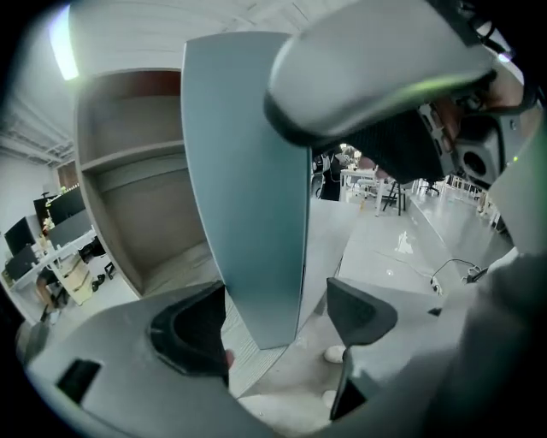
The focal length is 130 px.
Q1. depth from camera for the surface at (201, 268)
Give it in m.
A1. ~0.336 metres

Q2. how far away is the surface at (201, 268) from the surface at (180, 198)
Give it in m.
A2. ~0.247 metres

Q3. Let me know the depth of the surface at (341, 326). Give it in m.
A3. ~0.062 metres

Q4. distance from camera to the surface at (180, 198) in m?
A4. ~0.386 metres

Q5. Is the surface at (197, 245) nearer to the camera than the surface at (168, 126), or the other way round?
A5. The surface at (168, 126)

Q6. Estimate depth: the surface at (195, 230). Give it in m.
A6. ~0.445 metres

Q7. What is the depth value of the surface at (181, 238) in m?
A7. ~0.407 metres

